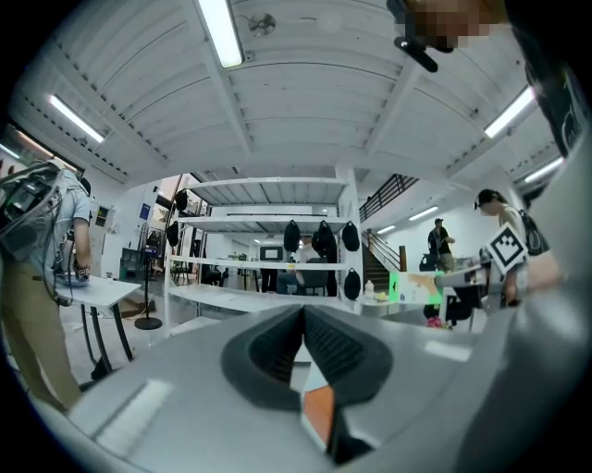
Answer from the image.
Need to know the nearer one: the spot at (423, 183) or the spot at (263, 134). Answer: The closer one is the spot at (263, 134).
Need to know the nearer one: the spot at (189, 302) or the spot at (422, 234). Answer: The closer one is the spot at (189, 302).
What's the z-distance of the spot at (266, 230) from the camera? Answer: Depth: 1.71 m.
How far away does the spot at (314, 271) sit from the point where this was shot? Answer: I'd estimate 1.89 m.
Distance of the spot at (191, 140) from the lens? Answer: Approximately 1.71 m.
